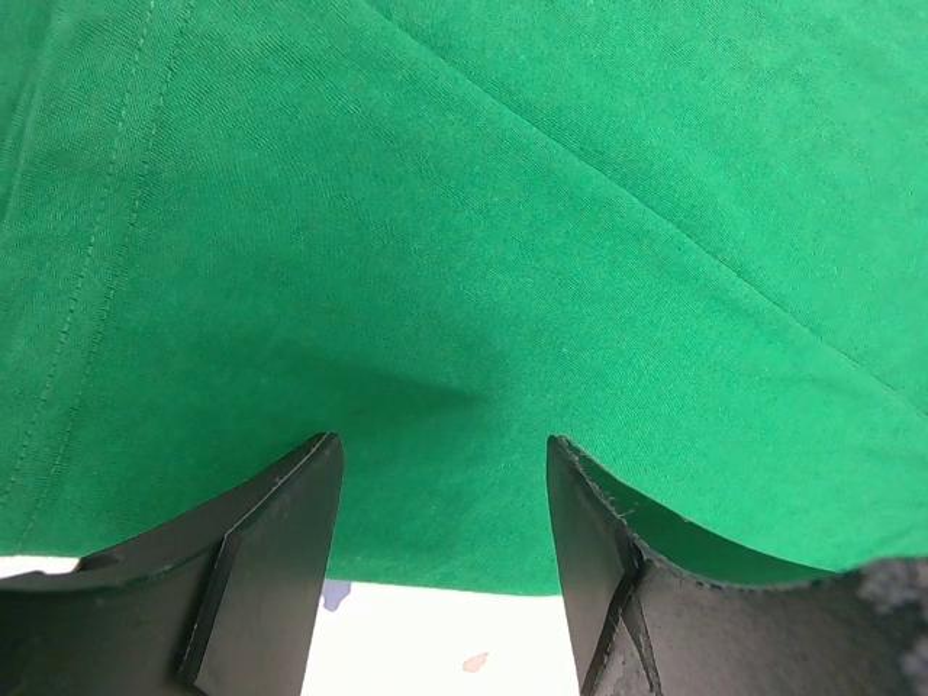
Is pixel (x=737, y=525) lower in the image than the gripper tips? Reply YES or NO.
YES.
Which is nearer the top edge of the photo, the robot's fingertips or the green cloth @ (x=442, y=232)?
The green cloth @ (x=442, y=232).
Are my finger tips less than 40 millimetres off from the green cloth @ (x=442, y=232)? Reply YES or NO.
NO.
